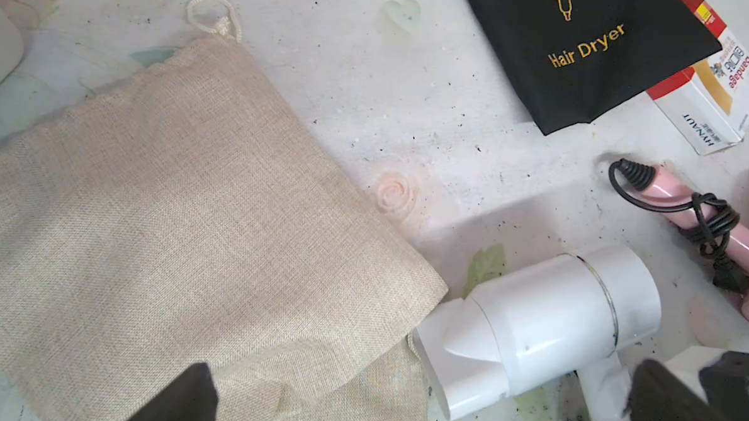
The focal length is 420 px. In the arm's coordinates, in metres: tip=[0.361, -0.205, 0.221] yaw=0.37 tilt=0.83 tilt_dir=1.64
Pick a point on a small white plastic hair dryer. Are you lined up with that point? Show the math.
Small white plastic hair dryer: pixel (544, 319)
Spot straight below the gripper: (332, 327)
Offset right in the image ≈ 0.135 m
Offset up in the image ≈ 0.005 m
Image right, in the arm's axes = (cos(yaw), sin(yaw)) = (cos(0.37), sin(0.37)) = (0.932, 0.362)
Image up, in the arm's axes = (-sin(yaw), cos(yaw)) = (-0.362, 0.932)
Move = offset right × image right + offset up × image up = 0.135 × (0.932, 0.362) + 0.005 × (-0.362, 0.932) = (0.124, 0.054) m
Goal = tip + move = (0.361, -0.205) + (0.124, 0.054) = (0.485, -0.151) m
Length of the move = √(0.124² + 0.054²) = 0.135 m
Lined up (within 0.02 m)? 0.135 ≥ 0.02, so no
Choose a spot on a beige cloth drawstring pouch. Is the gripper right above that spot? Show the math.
Beige cloth drawstring pouch: pixel (151, 209)
Spot straight below the gripper: (332, 327)
Offset right in the image ≈ -0.119 m
Offset up in the image ≈ 0.069 m
Image right, in the arm's axes = (cos(yaw), sin(yaw)) = (cos(0.37), sin(0.37)) = (0.932, 0.362)
Image up, in the arm's axes = (-sin(yaw), cos(yaw)) = (-0.362, 0.932)
Move = offset right × image right + offset up × image up = -0.119 × (0.932, 0.362) + 0.069 × (-0.362, 0.932) = (-0.136, 0.021) m
Goal = tip + move = (0.361, -0.205) + (-0.136, 0.021) = (0.225, -0.184) m
Length of the move = √((-0.136)² + 0.021²) = 0.138 m
Lined up (within 0.02 m)? 0.138 ≥ 0.02, so no
